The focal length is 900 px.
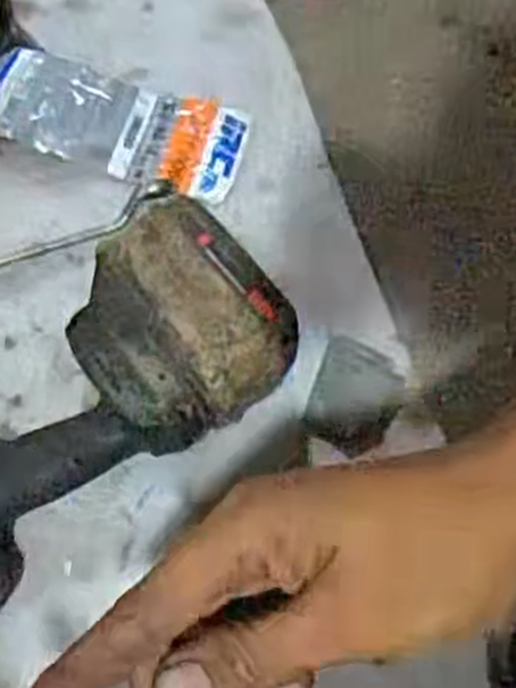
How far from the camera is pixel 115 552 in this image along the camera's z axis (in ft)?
1.632

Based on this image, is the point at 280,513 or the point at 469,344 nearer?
the point at 280,513

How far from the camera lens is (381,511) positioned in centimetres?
27.7

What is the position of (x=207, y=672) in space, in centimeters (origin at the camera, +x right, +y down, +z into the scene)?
(-1.6, 10.2, 27.6)

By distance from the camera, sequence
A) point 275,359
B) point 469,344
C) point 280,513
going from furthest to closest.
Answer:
point 469,344 → point 275,359 → point 280,513

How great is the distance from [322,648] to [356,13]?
0.538m

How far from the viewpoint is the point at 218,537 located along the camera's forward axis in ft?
0.890

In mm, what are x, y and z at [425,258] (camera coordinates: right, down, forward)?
(101, -52, 574)

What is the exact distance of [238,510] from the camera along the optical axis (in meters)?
0.277

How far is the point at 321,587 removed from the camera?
10.63 inches

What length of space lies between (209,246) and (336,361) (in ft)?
0.358

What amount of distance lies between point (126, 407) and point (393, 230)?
0.220m

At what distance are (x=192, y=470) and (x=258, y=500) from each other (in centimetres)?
23.4

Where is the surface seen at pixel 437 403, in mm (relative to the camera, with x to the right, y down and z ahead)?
(100, 34, 531)

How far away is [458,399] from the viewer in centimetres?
53.2

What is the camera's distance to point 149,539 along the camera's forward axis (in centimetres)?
49.7

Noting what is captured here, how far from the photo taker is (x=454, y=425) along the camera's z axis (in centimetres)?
52.3

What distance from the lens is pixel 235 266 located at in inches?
19.11

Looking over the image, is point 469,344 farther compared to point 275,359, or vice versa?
point 469,344

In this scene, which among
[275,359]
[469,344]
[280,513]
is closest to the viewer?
[280,513]

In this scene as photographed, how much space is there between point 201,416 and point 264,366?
0.043m
